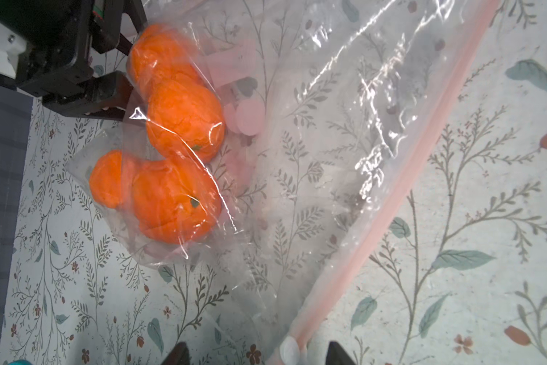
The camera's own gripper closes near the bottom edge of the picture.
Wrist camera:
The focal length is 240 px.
The side of the gripper that the bag at pixel (341,130) is on is the right.
The side of the gripper that the slider at pixel (290,351) is on is the right.
The approach depth from the fingertips to the bag at pixel (341,130) is about 13.6 centimeters.
